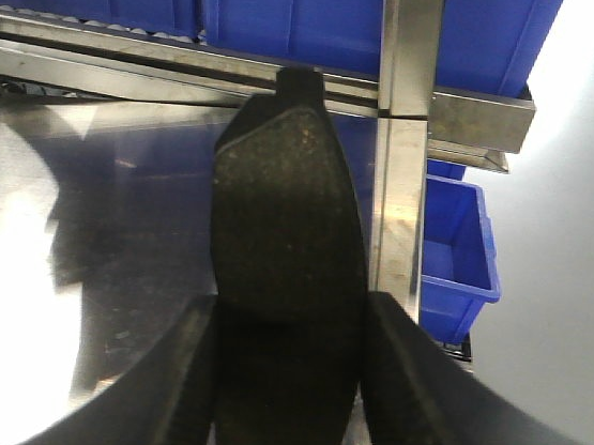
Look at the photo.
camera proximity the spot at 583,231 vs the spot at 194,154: spot at 194,154
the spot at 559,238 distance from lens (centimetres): 173
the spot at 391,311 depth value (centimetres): 11
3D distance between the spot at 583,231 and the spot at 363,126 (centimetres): 141
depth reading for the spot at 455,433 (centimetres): 7
